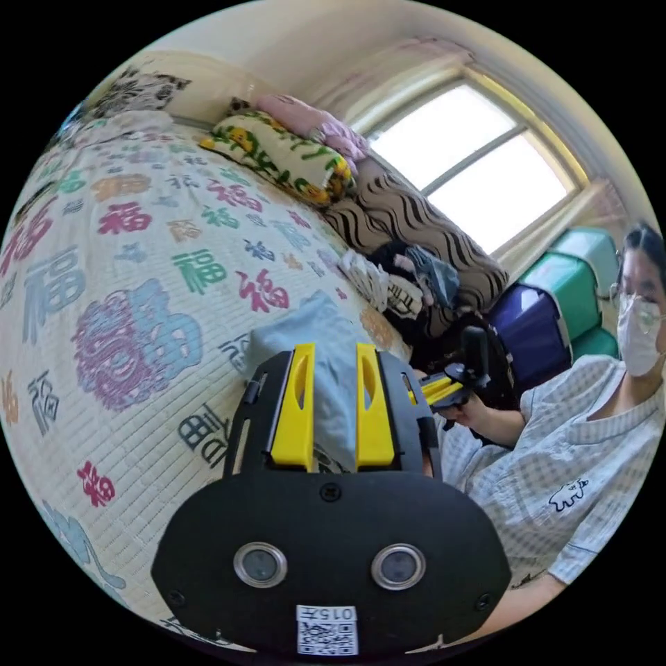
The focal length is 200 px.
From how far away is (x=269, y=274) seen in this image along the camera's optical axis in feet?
1.583

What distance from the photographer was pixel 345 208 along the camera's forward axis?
1.168m

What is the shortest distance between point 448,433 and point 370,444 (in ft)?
1.822

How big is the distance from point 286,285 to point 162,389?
1.288 feet

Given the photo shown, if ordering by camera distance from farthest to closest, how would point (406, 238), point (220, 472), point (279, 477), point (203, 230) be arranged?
point (406, 238) > point (203, 230) > point (220, 472) > point (279, 477)

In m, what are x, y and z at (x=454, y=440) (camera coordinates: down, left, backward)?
(0.281, -0.338, -0.450)

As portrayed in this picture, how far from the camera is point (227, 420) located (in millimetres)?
253

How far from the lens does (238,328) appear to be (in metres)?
0.344

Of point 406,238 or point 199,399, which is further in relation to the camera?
point 406,238

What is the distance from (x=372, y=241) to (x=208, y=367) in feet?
4.010

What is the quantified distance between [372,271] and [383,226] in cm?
58.9

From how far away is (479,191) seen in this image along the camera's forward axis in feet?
3.843

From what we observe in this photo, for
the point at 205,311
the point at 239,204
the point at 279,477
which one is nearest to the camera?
the point at 279,477

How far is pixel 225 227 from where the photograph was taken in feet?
1.459

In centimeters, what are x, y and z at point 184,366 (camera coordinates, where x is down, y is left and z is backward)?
(3.9, 22.8, -24.1)

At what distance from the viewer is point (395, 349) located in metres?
0.802

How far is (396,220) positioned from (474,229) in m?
0.941

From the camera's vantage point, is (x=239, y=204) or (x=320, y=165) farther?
(x=320, y=165)

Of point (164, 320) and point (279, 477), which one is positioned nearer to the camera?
point (279, 477)

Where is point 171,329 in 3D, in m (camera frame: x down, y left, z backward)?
(-0.017, 0.263, -0.248)

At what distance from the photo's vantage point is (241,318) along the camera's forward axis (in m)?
0.358

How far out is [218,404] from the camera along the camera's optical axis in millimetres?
255

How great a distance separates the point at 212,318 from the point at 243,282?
0.429ft
